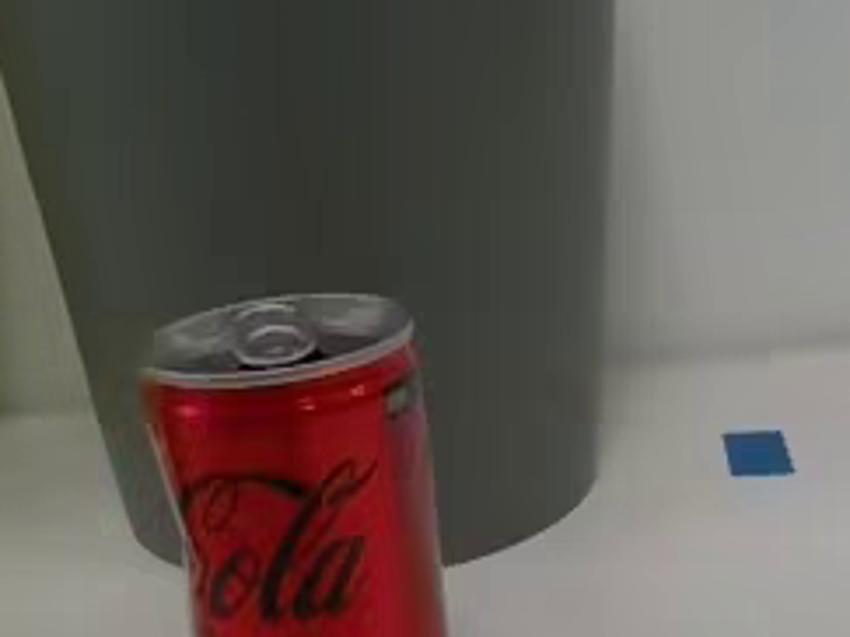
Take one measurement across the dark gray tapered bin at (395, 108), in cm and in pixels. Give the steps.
Actual size: about 16.7 cm
Opposite edges: (11, 104), (606, 111)
Size in the image = sqrt((606 - 11)^2 + (111 - 104)^2) = 595 px
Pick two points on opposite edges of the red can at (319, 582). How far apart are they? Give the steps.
Actual size: about 4.7 cm
Opposite edges: (193, 601), (438, 566)
Size in the image = sqrt((438 - 193)^2 + (601 - 566)^2) = 247 px
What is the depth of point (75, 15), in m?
0.348
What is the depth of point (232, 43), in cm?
33.6
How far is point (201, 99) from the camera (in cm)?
34.4
